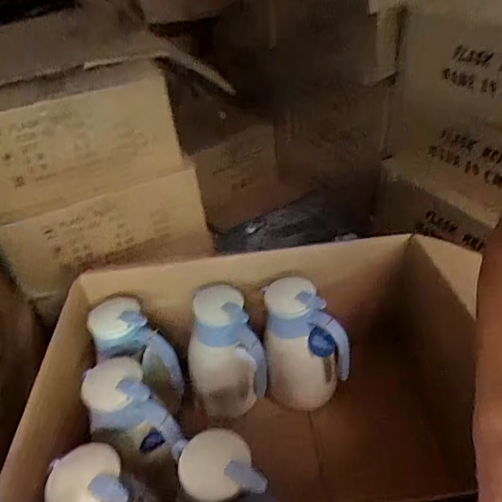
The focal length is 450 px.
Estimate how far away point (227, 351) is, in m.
0.782
